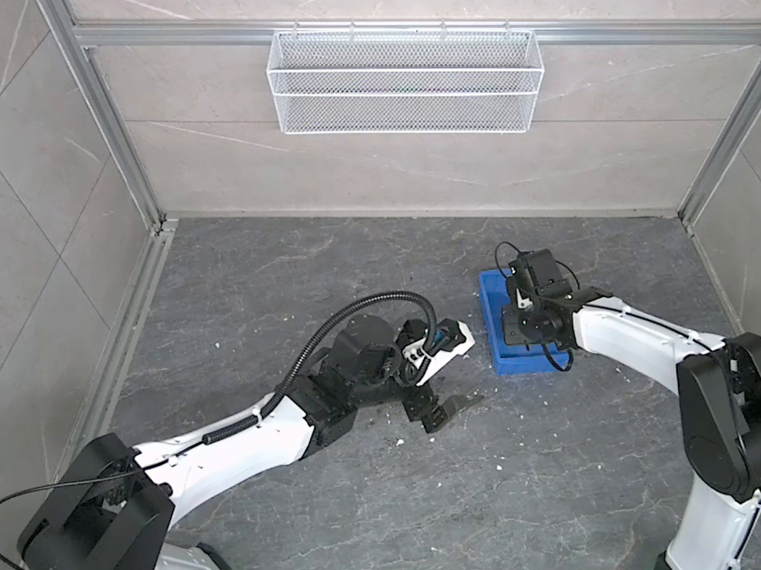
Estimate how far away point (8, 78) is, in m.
0.812
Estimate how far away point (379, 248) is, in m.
1.182
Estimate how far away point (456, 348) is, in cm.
68.5
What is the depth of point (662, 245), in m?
1.193
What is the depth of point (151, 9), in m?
0.922
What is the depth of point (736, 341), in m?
0.537
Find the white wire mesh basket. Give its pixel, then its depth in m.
(442, 89), 0.901 m
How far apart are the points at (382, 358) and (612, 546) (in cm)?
47.1
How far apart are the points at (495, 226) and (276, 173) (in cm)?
48.2
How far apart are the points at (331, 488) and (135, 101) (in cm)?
78.4
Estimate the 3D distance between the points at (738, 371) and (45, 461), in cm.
99.4
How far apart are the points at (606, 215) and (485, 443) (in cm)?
61.9
